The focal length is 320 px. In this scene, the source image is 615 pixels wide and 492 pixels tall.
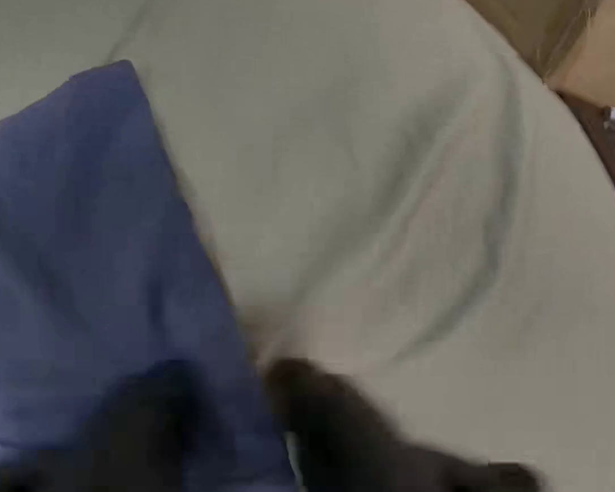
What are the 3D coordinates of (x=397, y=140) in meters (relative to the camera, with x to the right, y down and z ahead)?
(0.049, -0.054, 0.160)

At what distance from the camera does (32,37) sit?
0.148 meters

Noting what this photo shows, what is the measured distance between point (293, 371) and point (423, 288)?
0.064 metres

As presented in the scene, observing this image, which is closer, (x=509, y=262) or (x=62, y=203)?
(x=62, y=203)

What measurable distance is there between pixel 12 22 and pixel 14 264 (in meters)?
0.272

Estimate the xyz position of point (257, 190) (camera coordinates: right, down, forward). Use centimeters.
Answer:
(-2.0, -2.3, 13.2)

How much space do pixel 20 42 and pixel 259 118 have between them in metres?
0.221

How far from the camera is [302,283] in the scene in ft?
0.399

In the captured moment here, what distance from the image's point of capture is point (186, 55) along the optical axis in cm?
15.7

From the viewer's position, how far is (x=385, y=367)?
11.7 cm

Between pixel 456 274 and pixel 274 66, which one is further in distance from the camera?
pixel 274 66

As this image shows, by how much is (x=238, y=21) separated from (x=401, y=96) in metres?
0.119

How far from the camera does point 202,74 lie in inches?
6.00

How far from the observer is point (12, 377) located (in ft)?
0.248

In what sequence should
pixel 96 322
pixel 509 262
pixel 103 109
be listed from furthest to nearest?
pixel 509 262
pixel 103 109
pixel 96 322

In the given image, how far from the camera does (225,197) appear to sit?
5.03 inches

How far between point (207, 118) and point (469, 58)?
0.728 ft

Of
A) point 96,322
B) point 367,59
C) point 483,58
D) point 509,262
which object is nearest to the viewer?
point 96,322

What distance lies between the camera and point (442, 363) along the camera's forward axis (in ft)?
0.402

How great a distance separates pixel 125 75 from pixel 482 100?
0.764 feet

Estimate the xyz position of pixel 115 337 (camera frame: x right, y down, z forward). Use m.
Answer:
(-0.066, 0.034, 0.096)

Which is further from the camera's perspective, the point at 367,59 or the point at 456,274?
the point at 367,59

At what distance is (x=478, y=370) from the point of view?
0.409 feet
